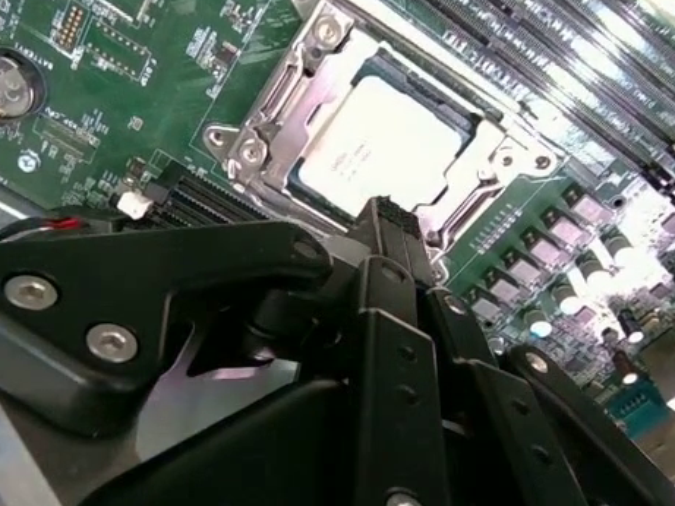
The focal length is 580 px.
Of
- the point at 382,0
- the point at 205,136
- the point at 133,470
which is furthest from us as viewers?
the point at 205,136

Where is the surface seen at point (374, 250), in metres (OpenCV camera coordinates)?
(0.009, 0.000, 0.139)

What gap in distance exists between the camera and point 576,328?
0.229m

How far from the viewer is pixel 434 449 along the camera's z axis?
2.96 inches

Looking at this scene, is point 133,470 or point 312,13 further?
point 312,13

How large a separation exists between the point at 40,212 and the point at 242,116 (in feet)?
0.290

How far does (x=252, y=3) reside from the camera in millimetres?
175

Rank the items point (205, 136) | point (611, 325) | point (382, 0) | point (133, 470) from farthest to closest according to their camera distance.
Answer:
point (611, 325) → point (205, 136) → point (382, 0) → point (133, 470)

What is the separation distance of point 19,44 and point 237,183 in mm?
81

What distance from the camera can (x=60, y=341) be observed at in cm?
6.9

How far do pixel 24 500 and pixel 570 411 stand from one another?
90 mm

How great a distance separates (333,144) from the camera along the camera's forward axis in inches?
7.39

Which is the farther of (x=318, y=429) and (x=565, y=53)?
(x=565, y=53)

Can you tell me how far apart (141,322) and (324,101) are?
0.395 feet

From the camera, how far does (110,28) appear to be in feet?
0.595

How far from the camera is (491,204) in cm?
20.3

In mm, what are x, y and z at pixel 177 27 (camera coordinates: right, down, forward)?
(-49, -70, 180)

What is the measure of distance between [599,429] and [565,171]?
0.366ft

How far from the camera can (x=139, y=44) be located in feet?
0.602

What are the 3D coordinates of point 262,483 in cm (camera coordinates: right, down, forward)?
(-0.9, 2.7, 6.7)

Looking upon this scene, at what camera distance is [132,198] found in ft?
0.629

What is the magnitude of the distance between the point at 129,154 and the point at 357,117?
0.082m

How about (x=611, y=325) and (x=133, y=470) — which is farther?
(x=611, y=325)
